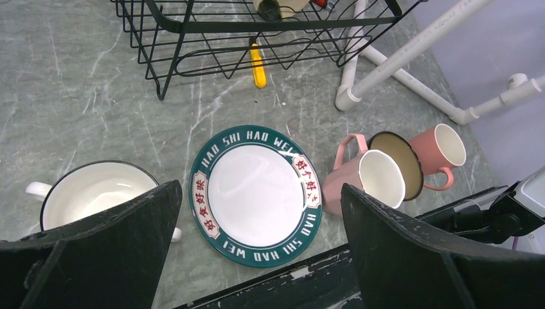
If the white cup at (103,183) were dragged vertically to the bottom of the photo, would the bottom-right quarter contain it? no
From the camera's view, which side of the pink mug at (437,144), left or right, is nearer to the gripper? left
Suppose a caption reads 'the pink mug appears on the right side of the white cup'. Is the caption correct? yes
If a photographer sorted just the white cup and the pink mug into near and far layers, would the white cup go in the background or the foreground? the foreground
